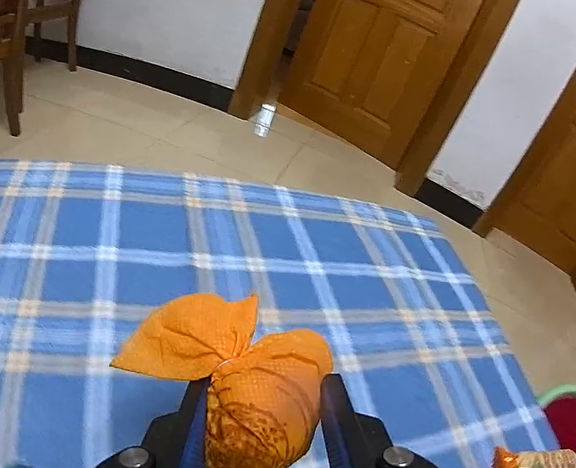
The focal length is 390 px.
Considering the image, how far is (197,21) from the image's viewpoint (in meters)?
1.64

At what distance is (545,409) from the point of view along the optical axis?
1.032ft

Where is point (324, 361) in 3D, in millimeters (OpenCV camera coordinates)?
(12, 40, 118)

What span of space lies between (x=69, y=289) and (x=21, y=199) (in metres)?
0.10

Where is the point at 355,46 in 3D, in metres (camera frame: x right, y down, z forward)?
(0.349, -0.976, 1.834)

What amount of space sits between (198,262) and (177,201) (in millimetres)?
69

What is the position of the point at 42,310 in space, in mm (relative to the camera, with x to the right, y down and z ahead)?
(-142, 40, 190)

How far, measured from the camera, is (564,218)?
1823 millimetres

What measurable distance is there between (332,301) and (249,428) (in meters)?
0.19

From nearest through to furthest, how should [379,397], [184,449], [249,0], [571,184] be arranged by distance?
1. [184,449]
2. [379,397]
3. [249,0]
4. [571,184]

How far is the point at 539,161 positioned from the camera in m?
1.55

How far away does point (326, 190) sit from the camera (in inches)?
62.22

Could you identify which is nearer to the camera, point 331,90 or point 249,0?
point 249,0

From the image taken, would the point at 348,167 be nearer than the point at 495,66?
No

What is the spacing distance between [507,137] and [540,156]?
0.20 m

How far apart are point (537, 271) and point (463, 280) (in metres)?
1.87

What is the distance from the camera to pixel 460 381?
255mm

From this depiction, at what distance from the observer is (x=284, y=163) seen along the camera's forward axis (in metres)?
1.64

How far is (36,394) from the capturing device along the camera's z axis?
153 mm

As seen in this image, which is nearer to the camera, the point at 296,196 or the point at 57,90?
the point at 296,196

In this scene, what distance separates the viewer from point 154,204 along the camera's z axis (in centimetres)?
29.4

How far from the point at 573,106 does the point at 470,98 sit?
1.709 feet

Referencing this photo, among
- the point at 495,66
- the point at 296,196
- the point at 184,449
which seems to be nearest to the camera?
the point at 184,449
